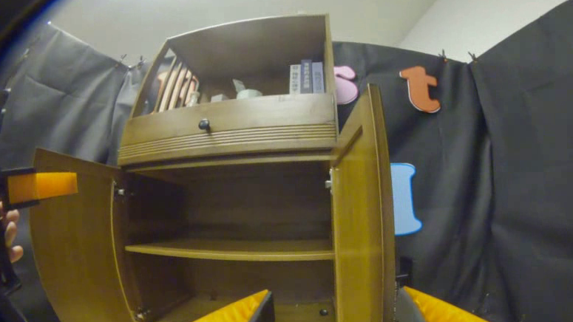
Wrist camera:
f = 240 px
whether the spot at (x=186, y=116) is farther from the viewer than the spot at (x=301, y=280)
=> no
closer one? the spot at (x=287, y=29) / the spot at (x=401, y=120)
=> the spot at (x=287, y=29)
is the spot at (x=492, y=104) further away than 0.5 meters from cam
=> yes
